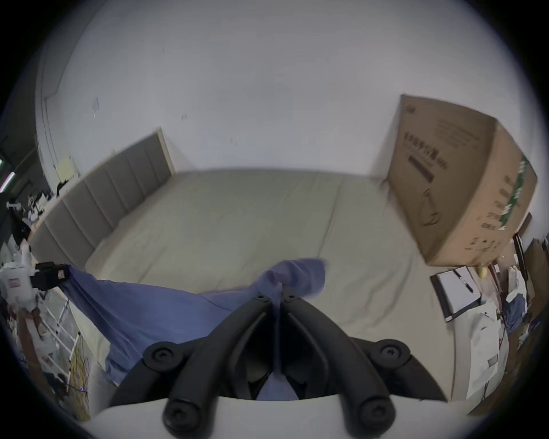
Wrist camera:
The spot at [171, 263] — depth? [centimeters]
46 centimeters
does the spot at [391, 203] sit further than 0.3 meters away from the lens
yes
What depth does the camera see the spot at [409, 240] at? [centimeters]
45 centimeters
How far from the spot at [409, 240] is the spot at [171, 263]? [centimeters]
83 centimeters
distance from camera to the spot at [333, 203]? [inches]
25 inches
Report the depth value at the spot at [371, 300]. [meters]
0.33 meters
